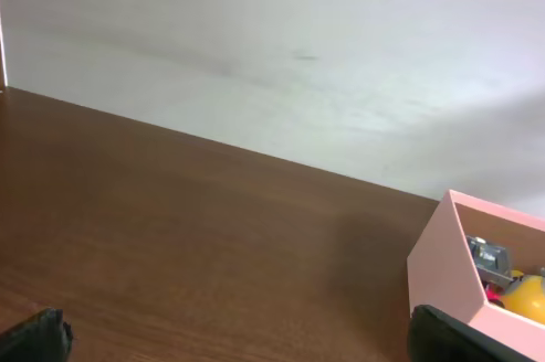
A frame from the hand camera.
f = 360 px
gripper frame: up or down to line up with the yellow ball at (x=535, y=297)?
down

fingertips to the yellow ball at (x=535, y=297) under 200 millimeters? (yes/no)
no

